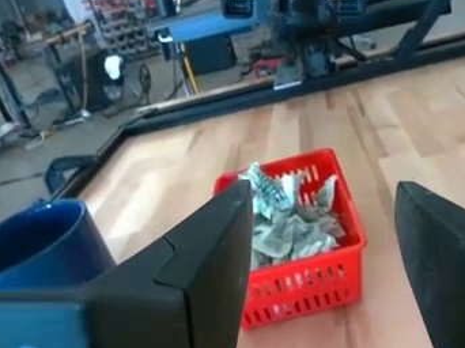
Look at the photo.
Seen from the wrist camera, the dark blue mug @ <41, 250> is offset from the fingertips by 19.6 centimeters to the left.
In the pointing direction, the distance still to close between the jaws and the dark blue mug @ <41, 250> is 18.2 centimeters.
Distance from the fingertips to the red basket @ <303, 287>: 16.1 centimeters.
To be aimed dead at the dark blue mug @ <41, 250>, I should move in my camera view down.
